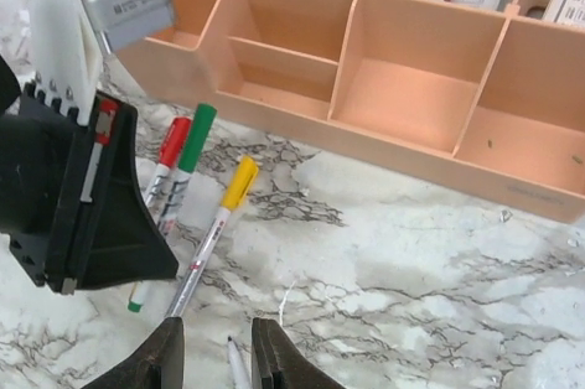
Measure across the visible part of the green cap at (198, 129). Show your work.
True size ≈ 4.2 cm
Opposite edges: (183, 171), (208, 105)
Size in pixels = √((208 − 183)² + (171 − 105)²) = 71 px
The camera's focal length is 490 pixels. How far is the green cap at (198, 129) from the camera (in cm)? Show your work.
Distance from the camera = focal length × true size / size in pixels = 490 × 4.2 / 71 = 29.0 cm
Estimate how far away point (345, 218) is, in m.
0.34
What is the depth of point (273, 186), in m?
0.35
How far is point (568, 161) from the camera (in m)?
0.31
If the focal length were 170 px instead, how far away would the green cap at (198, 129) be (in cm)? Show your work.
Distance from the camera = focal length × true size / size in pixels = 170 × 4.2 / 71 = 10.1 cm
